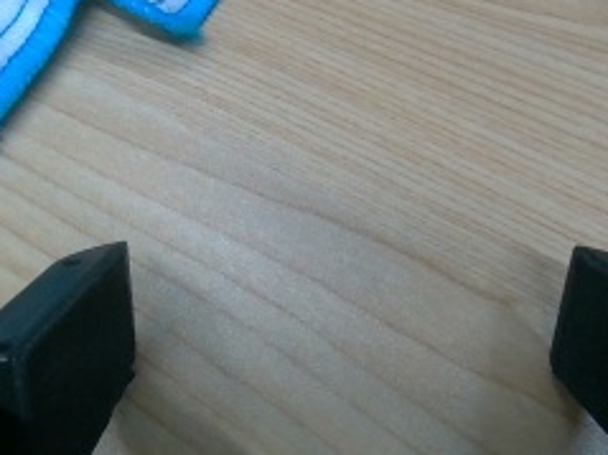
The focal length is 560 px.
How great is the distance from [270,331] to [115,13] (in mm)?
98

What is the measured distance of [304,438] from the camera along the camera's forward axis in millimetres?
94

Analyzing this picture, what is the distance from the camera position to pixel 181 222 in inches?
4.53

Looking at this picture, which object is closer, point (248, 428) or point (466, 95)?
point (248, 428)

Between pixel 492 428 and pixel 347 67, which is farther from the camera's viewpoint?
pixel 347 67

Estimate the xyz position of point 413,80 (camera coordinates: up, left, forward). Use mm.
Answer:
(36, -26, 137)

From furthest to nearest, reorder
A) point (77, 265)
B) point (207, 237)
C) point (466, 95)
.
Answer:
point (466, 95), point (207, 237), point (77, 265)

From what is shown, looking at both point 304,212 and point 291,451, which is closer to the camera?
point 291,451

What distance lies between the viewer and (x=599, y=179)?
0.12 meters

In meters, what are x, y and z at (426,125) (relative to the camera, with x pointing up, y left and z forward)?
(0.023, -0.028, 0.130)

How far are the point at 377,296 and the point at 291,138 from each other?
42 mm

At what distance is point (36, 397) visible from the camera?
6.2 centimetres

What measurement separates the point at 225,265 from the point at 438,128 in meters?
0.06

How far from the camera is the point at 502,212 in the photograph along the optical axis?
118 mm

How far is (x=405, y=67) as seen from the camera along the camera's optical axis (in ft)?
0.46

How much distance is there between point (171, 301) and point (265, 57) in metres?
0.07

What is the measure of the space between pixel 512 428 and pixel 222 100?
0.09 meters

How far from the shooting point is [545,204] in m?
0.12

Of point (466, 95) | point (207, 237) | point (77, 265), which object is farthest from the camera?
point (466, 95)

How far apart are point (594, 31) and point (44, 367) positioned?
0.493 feet

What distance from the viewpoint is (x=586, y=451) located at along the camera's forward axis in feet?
0.31

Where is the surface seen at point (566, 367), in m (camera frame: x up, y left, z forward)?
(-0.024, -0.046, 0.096)

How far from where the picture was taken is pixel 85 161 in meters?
0.12
